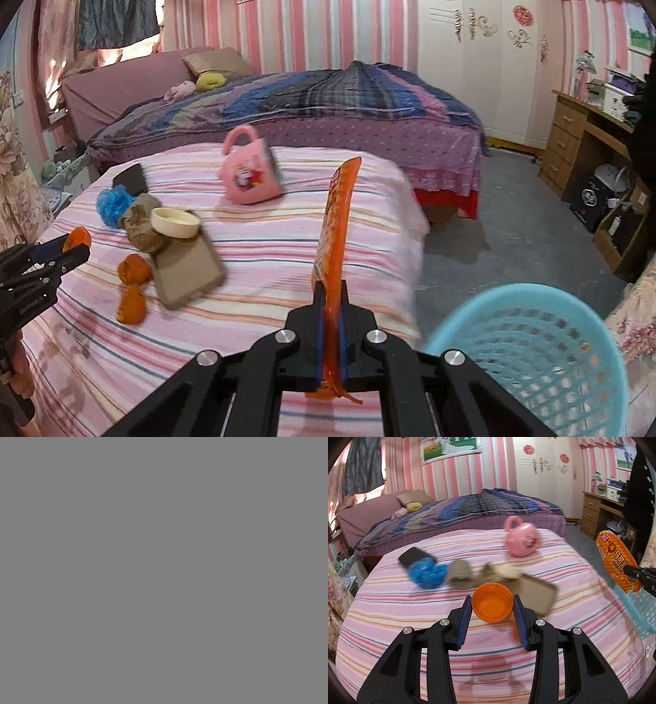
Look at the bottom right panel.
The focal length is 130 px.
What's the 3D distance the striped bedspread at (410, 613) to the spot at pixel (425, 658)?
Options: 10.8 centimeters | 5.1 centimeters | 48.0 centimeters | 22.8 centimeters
10.8 centimeters
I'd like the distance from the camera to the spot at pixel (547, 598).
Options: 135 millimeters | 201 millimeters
201 millimeters
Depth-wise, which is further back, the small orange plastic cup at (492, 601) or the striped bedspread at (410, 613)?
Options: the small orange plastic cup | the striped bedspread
the striped bedspread
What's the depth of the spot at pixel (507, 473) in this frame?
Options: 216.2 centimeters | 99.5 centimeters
216.2 centimeters
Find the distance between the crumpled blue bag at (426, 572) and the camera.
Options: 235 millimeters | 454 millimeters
235 millimeters
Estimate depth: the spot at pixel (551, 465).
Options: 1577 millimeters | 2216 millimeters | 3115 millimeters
1577 millimeters
